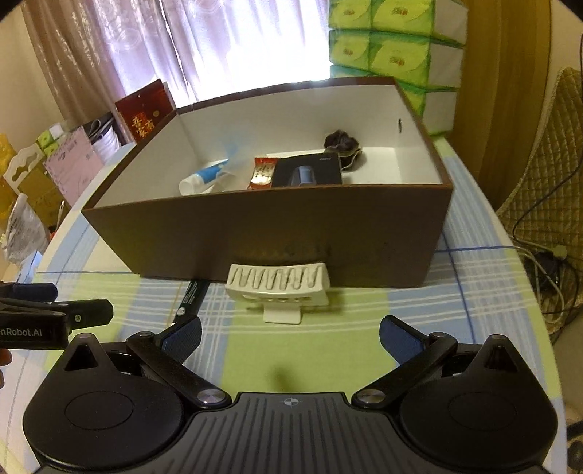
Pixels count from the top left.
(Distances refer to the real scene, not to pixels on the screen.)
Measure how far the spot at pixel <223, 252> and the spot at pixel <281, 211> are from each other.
~7.8 cm
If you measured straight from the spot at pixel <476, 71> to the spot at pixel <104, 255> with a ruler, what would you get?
~87.0 cm
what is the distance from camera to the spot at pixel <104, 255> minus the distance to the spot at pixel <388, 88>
~5.8 cm
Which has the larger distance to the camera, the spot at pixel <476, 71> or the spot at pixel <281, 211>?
the spot at pixel <476, 71>
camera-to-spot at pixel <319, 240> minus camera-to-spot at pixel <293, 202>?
~2.7 cm
